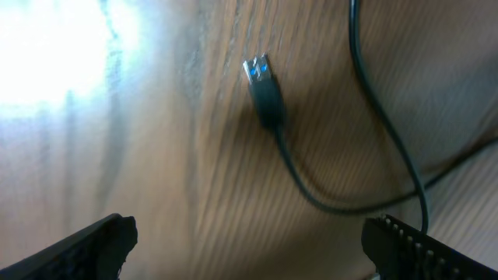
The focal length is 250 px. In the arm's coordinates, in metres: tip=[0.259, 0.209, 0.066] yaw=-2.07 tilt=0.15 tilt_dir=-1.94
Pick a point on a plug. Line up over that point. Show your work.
Plug: at (263, 85)
Spot straight below the gripper: (232, 147)
Error right in the image ≈ 0.018 m
Error up in the image ≈ 0.038 m
Image right, in the arm's axes = (cos(yaw), sin(yaw)) = (cos(-2.07), sin(-2.07)) = (-0.479, -0.878)
Image up, in the arm's axes = (-sin(yaw), cos(yaw)) = (0.878, -0.479)
Move = error right · image right + error up · image up = 0.018 · (-0.479, -0.878) + 0.038 · (0.878, -0.479) = (0.025, -0.034) m
New position = tip + move = (0.259, 0.209) + (0.025, -0.034) = (0.284, 0.175) m
Length of the move = √(0.025² + (-0.034)²) = 0.042 m
Lined up before the move (within 0.02 m)? 0.042 ≥ 0.02, so no
